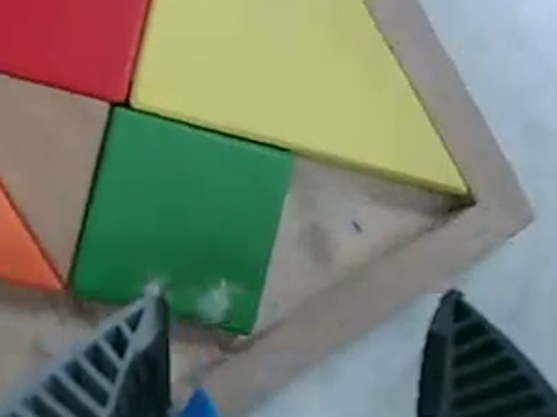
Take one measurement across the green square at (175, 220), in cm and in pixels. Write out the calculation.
Physical size ≈ 3.6 cm
Edges: (87, 198), (274, 245)
Apparent size = √((274 − 87)² + (245 − 198)²) = 193 px
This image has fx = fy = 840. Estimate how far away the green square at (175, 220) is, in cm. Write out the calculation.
Distance from the camera = focal length × physical size / apparent size = 840 × 3.6 / 193 = 15.7 cm
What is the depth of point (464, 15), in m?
0.173
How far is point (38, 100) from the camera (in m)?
0.153
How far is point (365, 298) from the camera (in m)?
0.166
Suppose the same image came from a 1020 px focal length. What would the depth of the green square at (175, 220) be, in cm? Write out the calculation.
Distance from the camera = focal length × physical size / apparent size = 1020 × 3.6 / 193 = 19.0 cm
